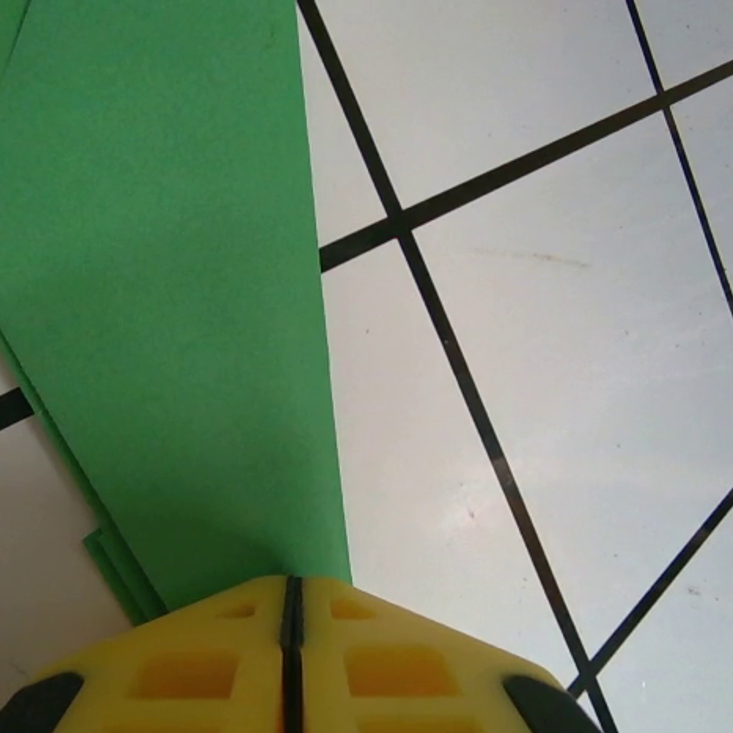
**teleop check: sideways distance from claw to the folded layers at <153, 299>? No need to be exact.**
2 cm left, roughly.

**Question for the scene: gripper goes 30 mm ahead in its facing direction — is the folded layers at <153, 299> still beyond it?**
No.

